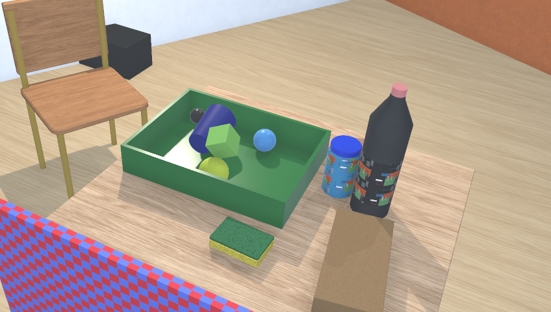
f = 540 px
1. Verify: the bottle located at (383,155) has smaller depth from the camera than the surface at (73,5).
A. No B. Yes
B
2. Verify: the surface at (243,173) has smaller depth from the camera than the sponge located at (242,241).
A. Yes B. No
B
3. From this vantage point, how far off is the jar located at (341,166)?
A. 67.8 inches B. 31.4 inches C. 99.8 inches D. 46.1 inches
D
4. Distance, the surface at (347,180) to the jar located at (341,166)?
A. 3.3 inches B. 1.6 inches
B
